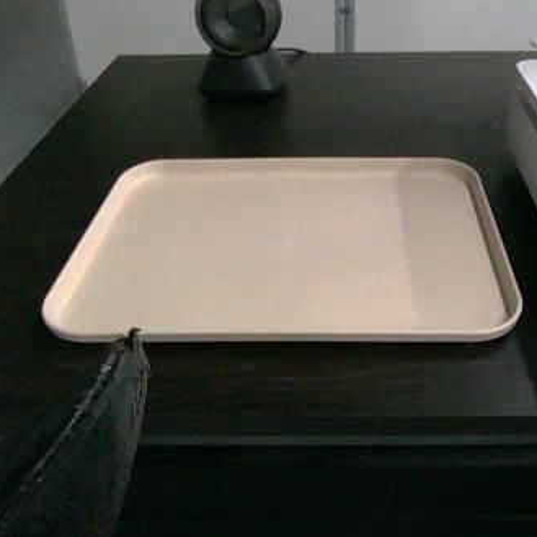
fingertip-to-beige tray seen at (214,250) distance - 39.9 cm.
